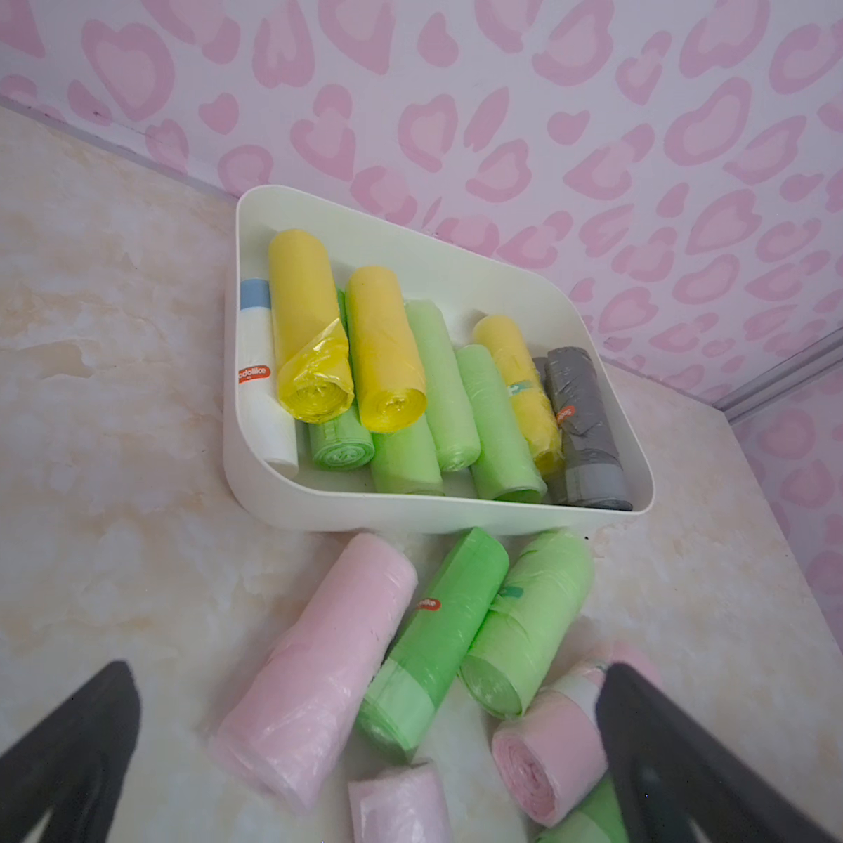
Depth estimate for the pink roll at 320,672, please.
243mm.
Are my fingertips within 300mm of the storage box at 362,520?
Yes.
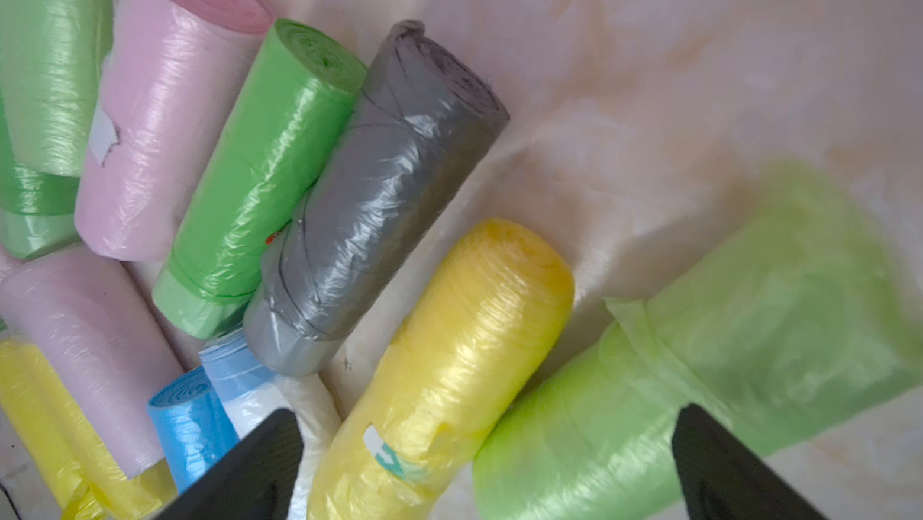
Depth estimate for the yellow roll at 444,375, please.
135mm.
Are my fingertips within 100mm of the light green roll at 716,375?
Yes.
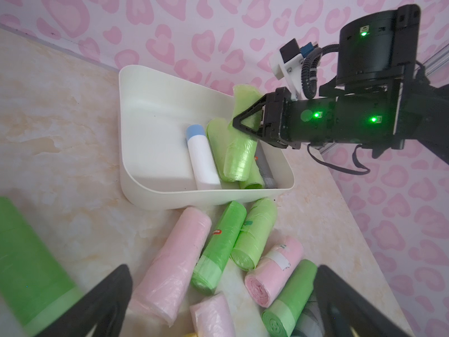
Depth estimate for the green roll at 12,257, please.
175mm.
